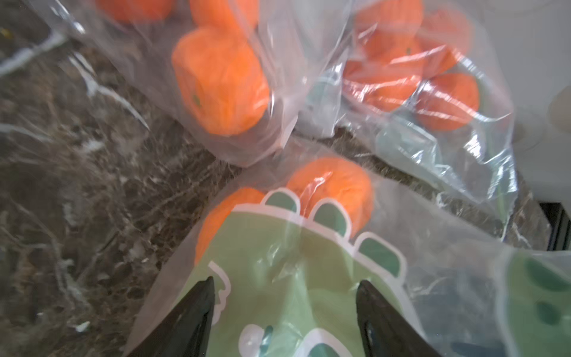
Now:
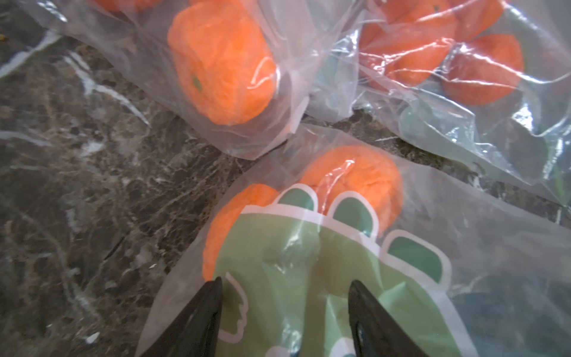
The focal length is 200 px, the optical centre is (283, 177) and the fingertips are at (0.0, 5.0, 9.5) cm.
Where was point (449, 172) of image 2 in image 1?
[415, 188]
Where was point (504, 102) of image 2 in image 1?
[460, 132]
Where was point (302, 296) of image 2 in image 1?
[283, 286]
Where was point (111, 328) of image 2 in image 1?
[101, 318]
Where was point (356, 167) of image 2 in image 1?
[334, 176]
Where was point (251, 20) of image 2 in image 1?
[250, 50]
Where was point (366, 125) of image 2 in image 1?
[347, 141]
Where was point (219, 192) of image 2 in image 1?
[211, 194]
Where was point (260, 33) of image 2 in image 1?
[258, 62]
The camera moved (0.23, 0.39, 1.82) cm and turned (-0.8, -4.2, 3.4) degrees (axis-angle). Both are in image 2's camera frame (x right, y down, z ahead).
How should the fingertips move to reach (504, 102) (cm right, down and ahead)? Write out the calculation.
In image 1: (460, 132)
Lens distortion: small
With the camera's turn undone = (460, 132) rotated by (0.8, 4.2, -3.4) degrees = (485, 114)
Disparity in x = 485 − 504 = -19 px
Pixels from centre = 485 − 283 = 202 px
Depth = (focal length × move right − pixels from centre × move ahead) / disparity = (200 × 0.23 − 202 × 1.82) / (-19) = (46 − 367.64) / (-19) = -321.64 / (-19) = 16.9 cm
Right of the camera ≈ 18.7 cm
Down from the camera ≈ -6.0 cm
From the fingertips = (right, down, depth) − fingertips = (18.7, -6.0, 16.9) − (0.0, 5.0, 9.5) = (18.7, -11.0, 7.4) cm
Would the fingertips close on that exact spot? no
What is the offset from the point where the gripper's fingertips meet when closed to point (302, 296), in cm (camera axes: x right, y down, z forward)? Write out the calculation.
In image 1: (283, 286)
Lens distortion: small
With the camera's turn undone = (283, 286) rotated by (0.8, 4.2, -3.4) degrees = (304, 282)
Disparity in y = 282 − 296 = -14 px
Pixels from centre = 282 − 177 = 105 px
Depth = (focal length × move down − pixels from centre × move ahead) / disparity = (200 × 0.39 − 105 × 1.82) / (-14) = (78 − 191.1) / (-14) = -113.1 / (-14) = 8.1 cm
Right of the camera ≈ 0.8 cm
Down from the camera ≈ 4.5 cm
From the fingertips = (right, down, depth) − fingertips = (0.8, 4.5, 8.1) − (0.0, 5.0, 9.5) = (0.8, -0.5, -1.4) cm
Would the fingertips close on that exact spot? maybe
